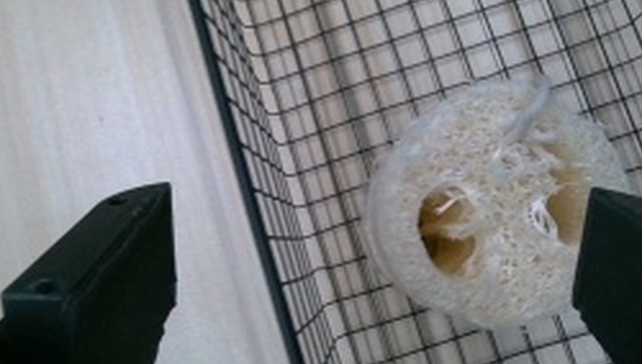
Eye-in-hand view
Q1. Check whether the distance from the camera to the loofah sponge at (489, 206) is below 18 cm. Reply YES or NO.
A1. YES

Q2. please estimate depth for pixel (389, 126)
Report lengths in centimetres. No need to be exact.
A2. Roughly 23 cm from the viewpoint.

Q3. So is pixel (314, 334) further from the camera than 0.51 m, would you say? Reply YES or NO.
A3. NO

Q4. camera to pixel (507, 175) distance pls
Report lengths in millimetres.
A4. Close to 137 mm.

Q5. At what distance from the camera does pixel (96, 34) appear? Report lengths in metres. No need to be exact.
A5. Around 0.24 m.

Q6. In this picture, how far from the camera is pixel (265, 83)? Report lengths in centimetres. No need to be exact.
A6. I'd say 23 cm.

